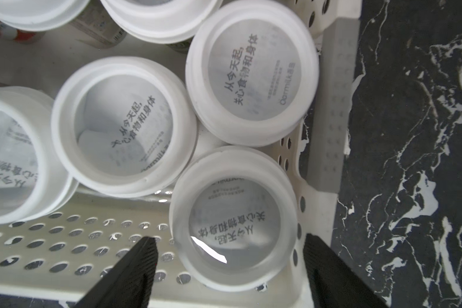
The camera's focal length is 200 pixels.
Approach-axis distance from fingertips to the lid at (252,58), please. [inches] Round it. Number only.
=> 2
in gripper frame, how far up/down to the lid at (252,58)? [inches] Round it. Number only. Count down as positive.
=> -3
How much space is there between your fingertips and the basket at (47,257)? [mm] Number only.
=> 122
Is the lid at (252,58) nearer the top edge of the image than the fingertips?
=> yes
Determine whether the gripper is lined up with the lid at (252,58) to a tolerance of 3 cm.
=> no
